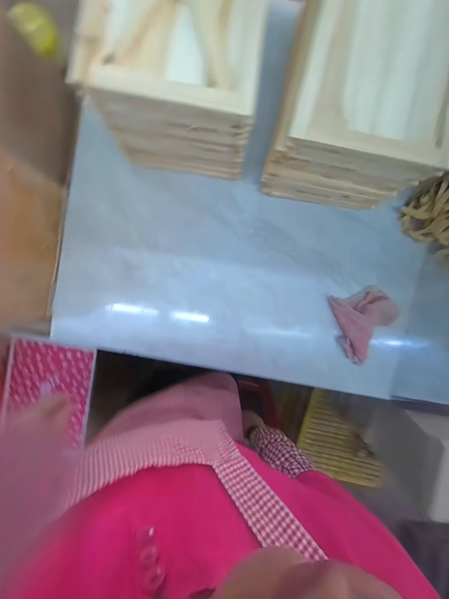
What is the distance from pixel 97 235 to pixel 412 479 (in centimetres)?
98.6

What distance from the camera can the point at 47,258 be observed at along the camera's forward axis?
1.577 feet

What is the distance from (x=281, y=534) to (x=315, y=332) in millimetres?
405

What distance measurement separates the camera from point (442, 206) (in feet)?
1.468

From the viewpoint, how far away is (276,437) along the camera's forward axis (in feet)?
1.652

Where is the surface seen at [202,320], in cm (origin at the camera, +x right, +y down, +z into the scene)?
(-5.2, 5.1, 56.3)

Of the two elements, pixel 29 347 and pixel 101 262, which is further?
pixel 29 347

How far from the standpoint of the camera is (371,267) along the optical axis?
0.545 m

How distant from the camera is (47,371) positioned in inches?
31.93

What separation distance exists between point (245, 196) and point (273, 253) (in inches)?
5.41

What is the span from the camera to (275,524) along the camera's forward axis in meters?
0.187

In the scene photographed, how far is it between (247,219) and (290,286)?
0.580 feet

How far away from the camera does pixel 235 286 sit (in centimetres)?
54.5

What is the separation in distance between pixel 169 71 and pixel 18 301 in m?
0.435

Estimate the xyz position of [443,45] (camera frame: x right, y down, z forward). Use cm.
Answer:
(30.7, -35.6, 32.9)

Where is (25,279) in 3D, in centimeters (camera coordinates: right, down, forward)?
(-36.0, -3.6, 42.4)

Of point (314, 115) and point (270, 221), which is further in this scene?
point (270, 221)

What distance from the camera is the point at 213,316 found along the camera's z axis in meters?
0.560

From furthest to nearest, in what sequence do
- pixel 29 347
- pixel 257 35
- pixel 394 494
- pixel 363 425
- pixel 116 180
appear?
pixel 394 494 → pixel 29 347 → pixel 363 425 → pixel 116 180 → pixel 257 35

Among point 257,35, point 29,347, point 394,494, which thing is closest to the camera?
point 257,35

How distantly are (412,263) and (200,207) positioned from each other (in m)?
0.491

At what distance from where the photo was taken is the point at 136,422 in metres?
0.541

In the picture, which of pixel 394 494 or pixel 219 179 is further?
pixel 394 494
